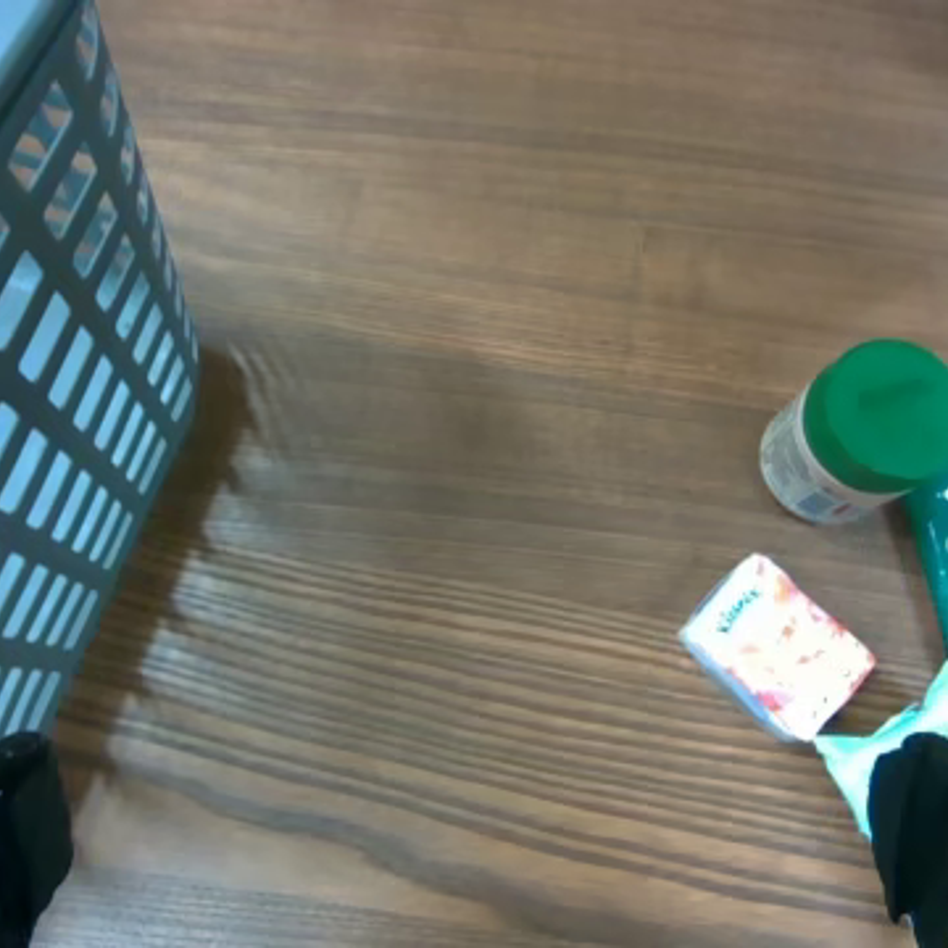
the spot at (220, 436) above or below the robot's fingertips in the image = above
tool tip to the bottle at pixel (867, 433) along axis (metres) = 0.268
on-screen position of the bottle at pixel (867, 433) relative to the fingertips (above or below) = above
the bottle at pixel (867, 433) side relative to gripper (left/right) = right
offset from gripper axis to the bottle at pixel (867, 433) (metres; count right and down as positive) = [0.167, 0.073]
